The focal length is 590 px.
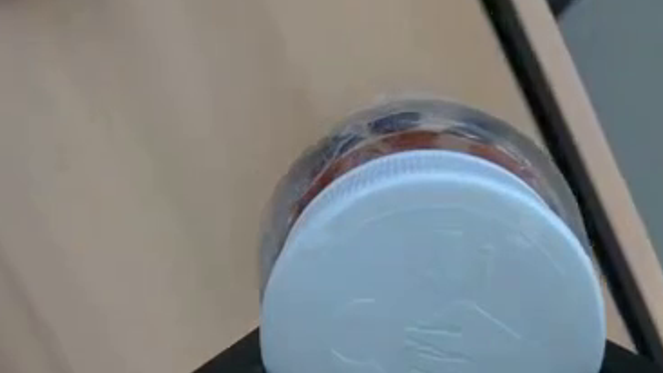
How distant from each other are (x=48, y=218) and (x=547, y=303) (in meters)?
0.20

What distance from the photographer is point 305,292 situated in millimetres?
82

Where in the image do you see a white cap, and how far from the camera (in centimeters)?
(432, 339), 8.1 centimeters

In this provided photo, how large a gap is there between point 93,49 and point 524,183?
0.604 feet

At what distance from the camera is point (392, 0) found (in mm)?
220

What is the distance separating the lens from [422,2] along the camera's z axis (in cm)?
22.0

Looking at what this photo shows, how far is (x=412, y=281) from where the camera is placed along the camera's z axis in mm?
80

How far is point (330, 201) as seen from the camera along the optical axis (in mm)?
81

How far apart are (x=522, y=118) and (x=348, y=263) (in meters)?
0.16

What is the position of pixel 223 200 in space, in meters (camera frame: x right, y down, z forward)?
(-0.039, 0.005, 0.221)

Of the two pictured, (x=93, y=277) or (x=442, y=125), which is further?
(x=93, y=277)

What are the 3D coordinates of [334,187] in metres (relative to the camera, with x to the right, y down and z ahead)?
(0.001, 0.000, 0.085)

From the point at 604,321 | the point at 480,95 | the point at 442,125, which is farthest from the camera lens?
the point at 480,95

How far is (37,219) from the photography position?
0.22m

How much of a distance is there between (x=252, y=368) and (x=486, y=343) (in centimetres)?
3.3

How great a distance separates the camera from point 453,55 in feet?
0.72

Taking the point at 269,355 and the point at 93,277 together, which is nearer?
the point at 269,355

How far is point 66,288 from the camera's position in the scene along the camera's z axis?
22.2 centimetres
